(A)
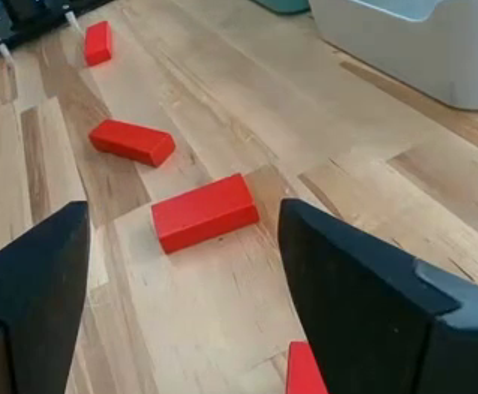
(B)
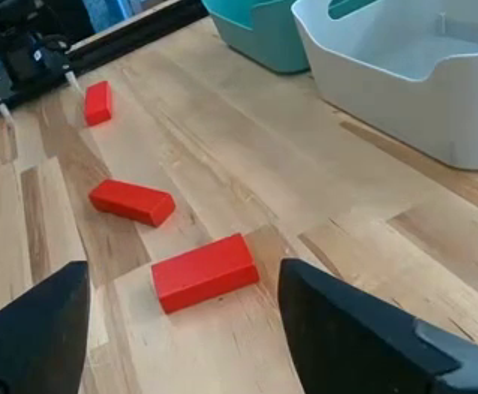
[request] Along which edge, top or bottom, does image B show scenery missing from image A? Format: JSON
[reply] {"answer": "top"}
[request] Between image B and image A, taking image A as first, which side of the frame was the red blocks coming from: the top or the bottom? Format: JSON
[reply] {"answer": "the top"}
